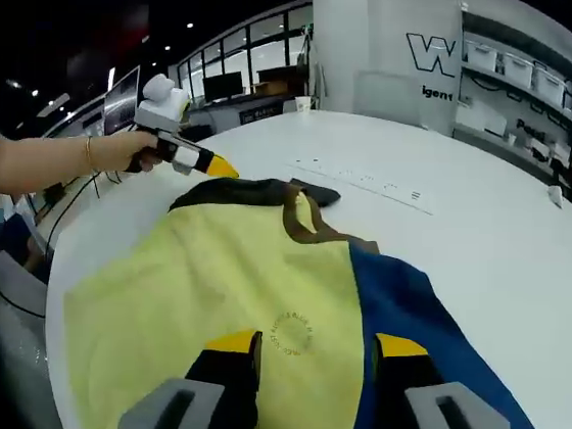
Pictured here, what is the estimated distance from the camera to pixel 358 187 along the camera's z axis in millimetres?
366

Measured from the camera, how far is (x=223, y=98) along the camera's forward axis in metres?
2.564

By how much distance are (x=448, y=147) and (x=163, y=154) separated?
84.8cm

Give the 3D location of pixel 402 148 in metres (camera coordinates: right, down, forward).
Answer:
(0.337, -0.203, 0.546)

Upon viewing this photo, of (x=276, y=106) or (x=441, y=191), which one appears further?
(x=276, y=106)

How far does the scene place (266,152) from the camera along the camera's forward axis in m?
0.552

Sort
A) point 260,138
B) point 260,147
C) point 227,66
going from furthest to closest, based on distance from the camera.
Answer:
point 227,66, point 260,138, point 260,147

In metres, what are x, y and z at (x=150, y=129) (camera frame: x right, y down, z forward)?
(-0.190, -0.122, 0.240)

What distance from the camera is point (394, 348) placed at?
76mm

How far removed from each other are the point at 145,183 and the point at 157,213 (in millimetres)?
230

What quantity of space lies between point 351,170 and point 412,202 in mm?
149

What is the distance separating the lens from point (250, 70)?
3.462m

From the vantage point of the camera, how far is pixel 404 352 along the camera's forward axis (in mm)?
71

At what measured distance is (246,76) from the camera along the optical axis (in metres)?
3.613

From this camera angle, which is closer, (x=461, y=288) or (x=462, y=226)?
(x=461, y=288)

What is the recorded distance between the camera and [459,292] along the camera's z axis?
17.0cm

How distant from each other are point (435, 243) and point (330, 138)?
0.481 m

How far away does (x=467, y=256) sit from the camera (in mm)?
208

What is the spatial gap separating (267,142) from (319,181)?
31.6 centimetres

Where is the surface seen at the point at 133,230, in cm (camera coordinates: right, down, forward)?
(-29.2, 2.2, 33.4)

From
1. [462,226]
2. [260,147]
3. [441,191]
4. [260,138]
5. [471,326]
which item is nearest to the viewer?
[471,326]

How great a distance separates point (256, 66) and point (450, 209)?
4.267 meters
